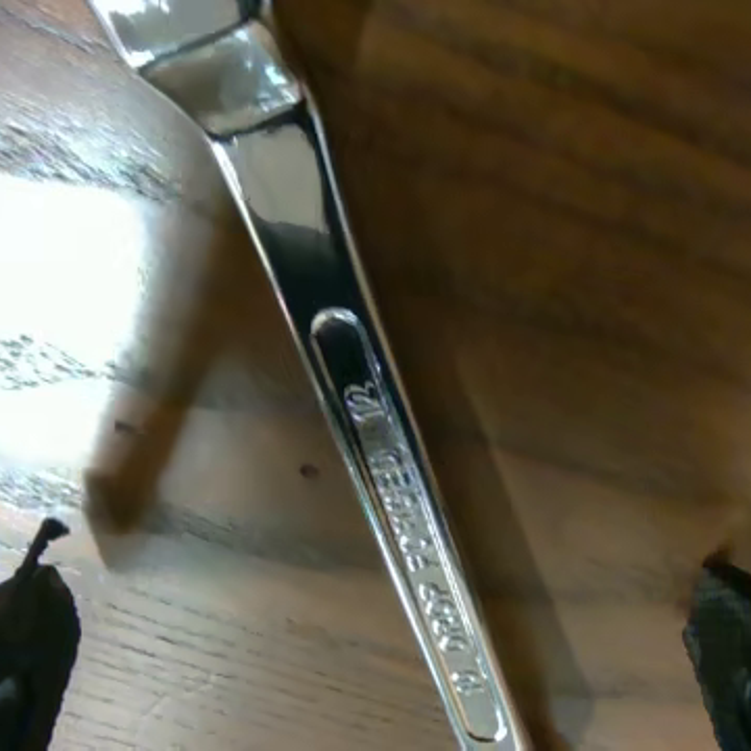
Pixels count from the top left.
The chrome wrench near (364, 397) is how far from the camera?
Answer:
It's 8.0 centimetres away.
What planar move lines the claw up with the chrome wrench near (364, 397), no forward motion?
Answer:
Adjust 0.1 centimetres left and 3.5 centimetres up.
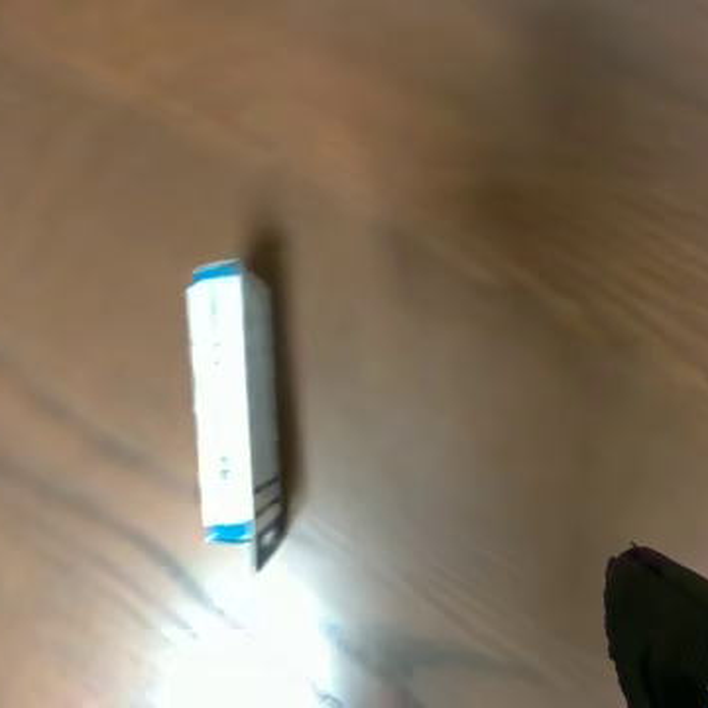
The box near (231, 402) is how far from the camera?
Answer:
It's 30.5 centimetres away.
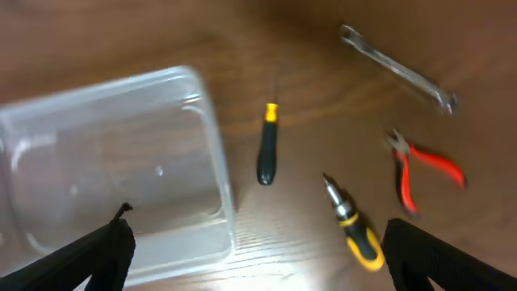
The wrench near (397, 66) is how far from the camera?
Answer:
It's 31.8 centimetres away.
